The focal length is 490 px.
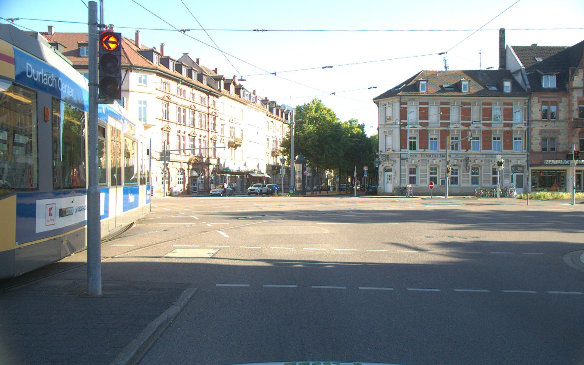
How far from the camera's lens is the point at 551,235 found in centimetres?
1399

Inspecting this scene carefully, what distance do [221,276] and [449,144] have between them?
54.1 meters

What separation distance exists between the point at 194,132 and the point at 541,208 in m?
51.8

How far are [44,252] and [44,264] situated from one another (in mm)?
174

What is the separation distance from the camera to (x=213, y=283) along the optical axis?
7.13m

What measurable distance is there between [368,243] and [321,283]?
4821 millimetres

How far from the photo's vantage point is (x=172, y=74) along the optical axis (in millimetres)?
61762

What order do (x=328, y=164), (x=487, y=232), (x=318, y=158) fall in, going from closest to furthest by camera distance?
1. (x=487, y=232)
2. (x=318, y=158)
3. (x=328, y=164)

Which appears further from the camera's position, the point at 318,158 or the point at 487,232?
the point at 318,158

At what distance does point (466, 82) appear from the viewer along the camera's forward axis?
58.2 meters

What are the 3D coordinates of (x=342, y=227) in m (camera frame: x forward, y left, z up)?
(15.23, -1.40, -1.43)

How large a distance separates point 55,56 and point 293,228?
8575 millimetres

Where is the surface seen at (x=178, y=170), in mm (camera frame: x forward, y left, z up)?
(64701, 15579, 1186)

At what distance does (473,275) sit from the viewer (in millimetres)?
8041

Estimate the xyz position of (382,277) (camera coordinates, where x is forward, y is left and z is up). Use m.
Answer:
(7.77, -1.35, -1.48)

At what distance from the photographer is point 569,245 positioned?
12101 mm

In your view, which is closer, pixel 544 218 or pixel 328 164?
pixel 544 218

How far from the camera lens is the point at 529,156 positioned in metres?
58.1

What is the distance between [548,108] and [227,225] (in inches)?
2143

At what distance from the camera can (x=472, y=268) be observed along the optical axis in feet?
28.5

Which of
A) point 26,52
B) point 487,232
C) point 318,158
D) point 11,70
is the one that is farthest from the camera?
point 318,158

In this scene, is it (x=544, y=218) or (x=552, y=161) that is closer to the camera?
(x=544, y=218)

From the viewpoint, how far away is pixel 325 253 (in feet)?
33.2
